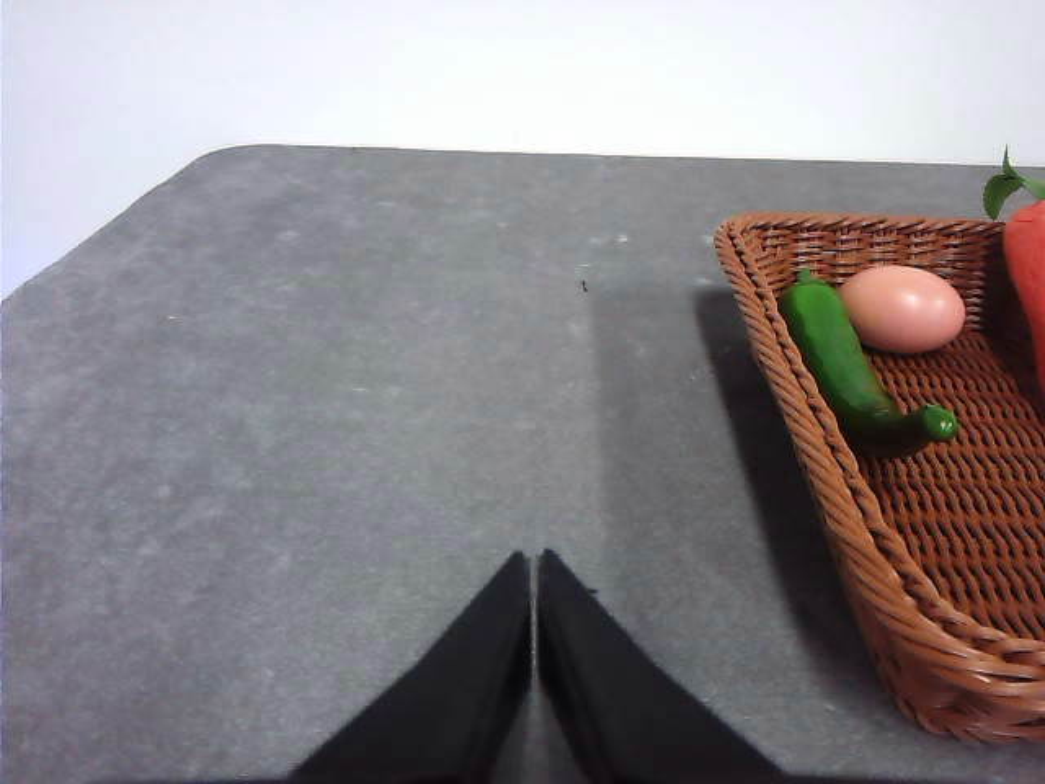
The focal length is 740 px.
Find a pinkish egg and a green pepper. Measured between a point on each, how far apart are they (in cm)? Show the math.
Pinkish egg: at (902, 309), depth ≈ 37.3 cm
Green pepper: at (849, 368), depth ≈ 32.3 cm
Difference in the image plane ≈ 5.7 cm
Depth difference = 37.3 - 32.3 = 5.0 cm
Total distance = sqrt(difference in the image plane^2 + depth difference^2) = sqrt(5.7^2 + 5.0^2) = 7.6 cm
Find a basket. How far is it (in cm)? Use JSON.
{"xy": [817, 474], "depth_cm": 22.4}
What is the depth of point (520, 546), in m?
0.29
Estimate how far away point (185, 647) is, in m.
0.25
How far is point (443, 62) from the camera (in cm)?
70.5
